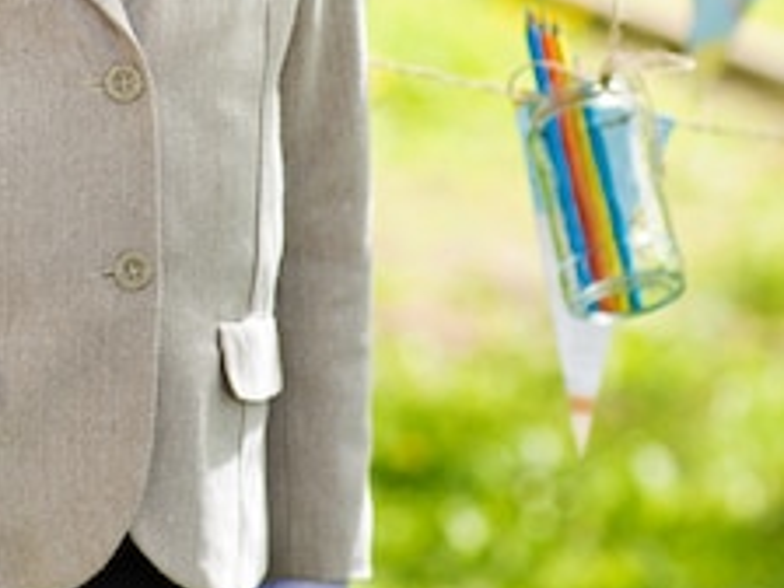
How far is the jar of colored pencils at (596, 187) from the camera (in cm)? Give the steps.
Edges: (582, 83), (626, 319)
Actual span ≈ 17.9 cm
Span in the image = √((626 − 582)² + (319 − 83)²) = 240 px
Focal length ≈ 5170 px
Depth = focal length × actual span / span in the image = 5170 × 17.9 / 240 = 385.6 cm
